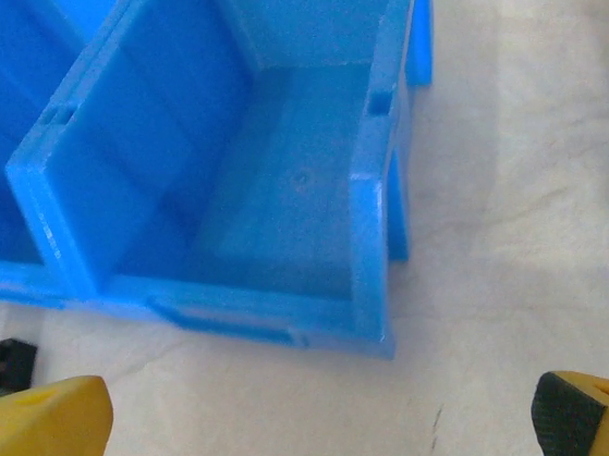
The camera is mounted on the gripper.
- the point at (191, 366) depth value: 0.24 meters
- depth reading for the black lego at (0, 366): 0.25 meters
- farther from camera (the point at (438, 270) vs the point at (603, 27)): the point at (603, 27)
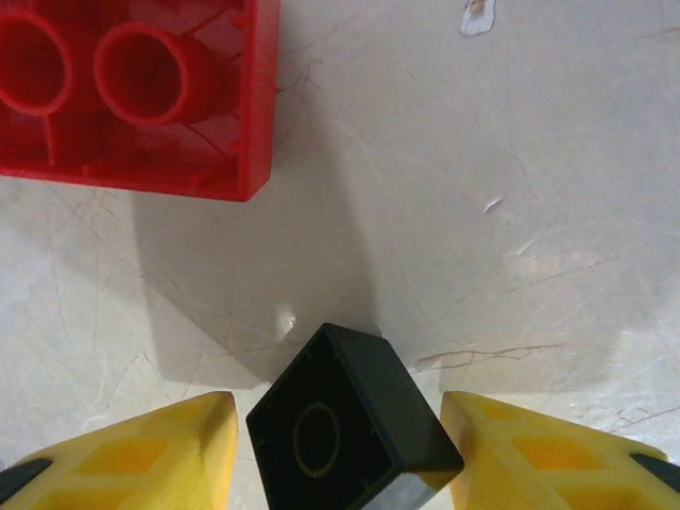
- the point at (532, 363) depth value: 0.10 meters
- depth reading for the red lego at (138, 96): 0.06 meters
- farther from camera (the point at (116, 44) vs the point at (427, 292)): the point at (427, 292)
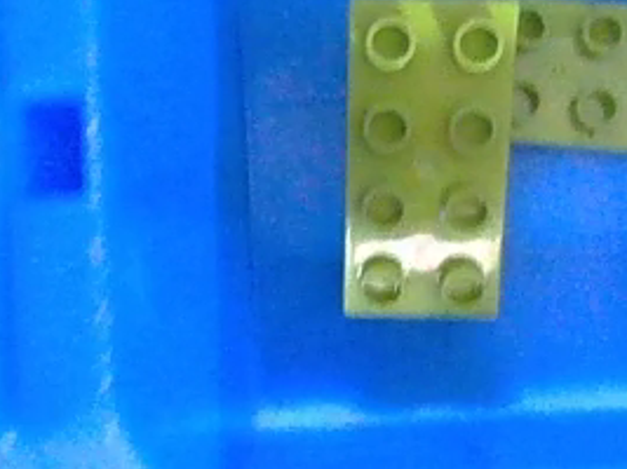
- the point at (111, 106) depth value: 0.11 meters
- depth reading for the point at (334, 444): 0.18 meters
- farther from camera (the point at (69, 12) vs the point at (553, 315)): the point at (553, 315)
